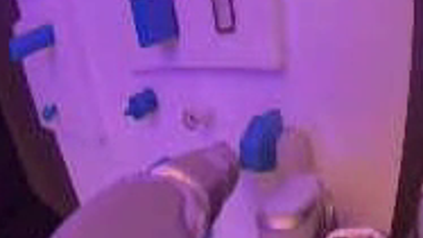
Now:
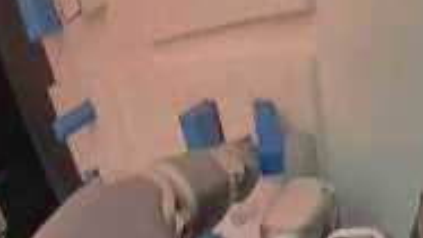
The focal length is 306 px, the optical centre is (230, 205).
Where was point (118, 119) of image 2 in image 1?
[76, 36]
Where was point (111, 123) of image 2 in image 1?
[69, 43]
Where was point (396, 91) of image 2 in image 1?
out of view
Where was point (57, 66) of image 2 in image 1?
out of view
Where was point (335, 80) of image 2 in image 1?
out of view
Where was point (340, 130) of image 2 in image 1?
out of view
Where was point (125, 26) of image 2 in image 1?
out of view
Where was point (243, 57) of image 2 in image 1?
out of view
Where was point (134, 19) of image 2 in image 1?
out of view
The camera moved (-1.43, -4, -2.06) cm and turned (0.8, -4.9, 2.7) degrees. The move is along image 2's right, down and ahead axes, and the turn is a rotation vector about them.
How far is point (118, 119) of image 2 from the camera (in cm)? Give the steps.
In image 1: (76, 36)
Lens distortion: too large to triangulate
Depth: about 23.9 cm
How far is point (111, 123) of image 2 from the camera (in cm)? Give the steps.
In image 1: (69, 43)
Lens distortion: too large to triangulate
Depth: about 24.9 cm
